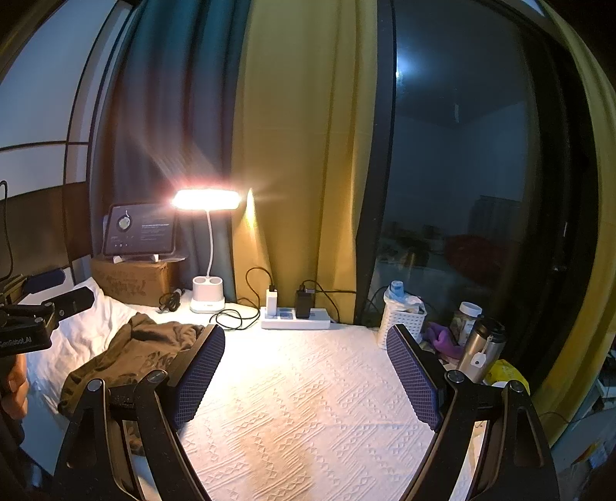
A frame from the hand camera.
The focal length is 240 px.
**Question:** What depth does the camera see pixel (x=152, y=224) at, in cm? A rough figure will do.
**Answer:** About 59 centimeters

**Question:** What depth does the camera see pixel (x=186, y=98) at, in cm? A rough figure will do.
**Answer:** About 45 centimeters

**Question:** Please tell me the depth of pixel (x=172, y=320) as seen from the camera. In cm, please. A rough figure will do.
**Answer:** About 56 centimeters

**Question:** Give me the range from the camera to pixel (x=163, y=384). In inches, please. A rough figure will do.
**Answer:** About 3 inches

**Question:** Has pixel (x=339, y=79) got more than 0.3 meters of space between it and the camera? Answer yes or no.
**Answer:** Yes

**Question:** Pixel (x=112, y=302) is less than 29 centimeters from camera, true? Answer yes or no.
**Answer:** No

